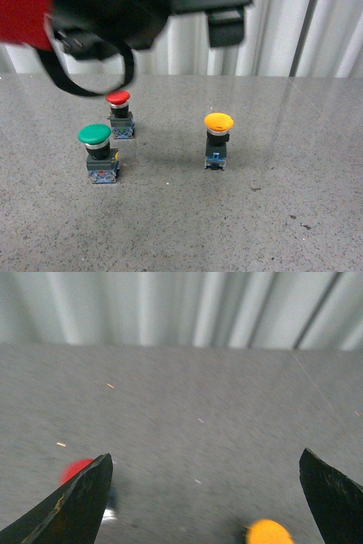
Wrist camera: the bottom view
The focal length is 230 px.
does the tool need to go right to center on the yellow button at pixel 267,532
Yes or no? yes
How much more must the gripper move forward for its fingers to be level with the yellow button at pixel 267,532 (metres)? 0.036
